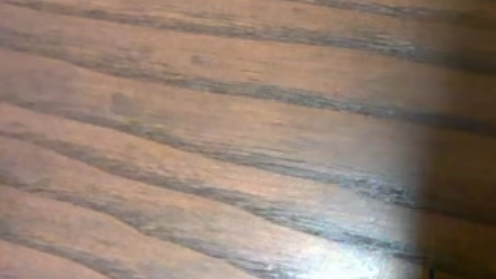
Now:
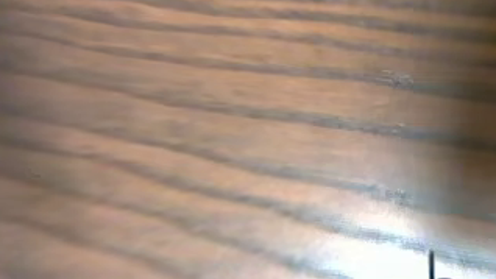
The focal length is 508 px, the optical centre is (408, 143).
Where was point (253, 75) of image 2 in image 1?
[215, 39]
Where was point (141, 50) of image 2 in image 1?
[78, 6]
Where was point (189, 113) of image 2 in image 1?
[137, 84]
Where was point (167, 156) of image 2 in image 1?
[112, 137]
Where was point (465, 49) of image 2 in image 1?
[482, 8]
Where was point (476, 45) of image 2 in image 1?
out of view
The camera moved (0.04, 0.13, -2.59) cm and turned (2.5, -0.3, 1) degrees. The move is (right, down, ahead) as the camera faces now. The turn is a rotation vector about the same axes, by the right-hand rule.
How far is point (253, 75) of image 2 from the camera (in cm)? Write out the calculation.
Same point in image 1: (215, 39)
Lens distortion: small
With the camera's turn undone = (215, 39) rotated by (-2.5, 0.3, -1) degrees = (218, 65)
Shift in x = 218 - 253 = -35 px
Pixels from centre = 218 - 408 = -190 px
Depth = (focal length × move right - pixels from centre × move ahead) / shift = (508 × 0.04 - (-190) × (-2.59)) / (-35) = (20.32 - 492.1) / (-35) = -471.78 / (-35) = 13.5 cm
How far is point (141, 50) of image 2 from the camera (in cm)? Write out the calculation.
Same point in image 1: (78, 6)
Lens distortion: small
With the camera's turn undone = (78, 6) rotated by (-2.5, 0.3, -1) degrees = (83, 36)
Shift in x = 83 - 141 = -58 px
Pixels from centre = 83 - 408 = -325 px
Depth = (focal length × move right - pixels from centre × move ahead) / shift = (508 × 0.04 - (-325) × (-2.59)) / (-58) = (20.32 - 841.75) / (-58) = -821.43 / (-58) = 14.2 cm
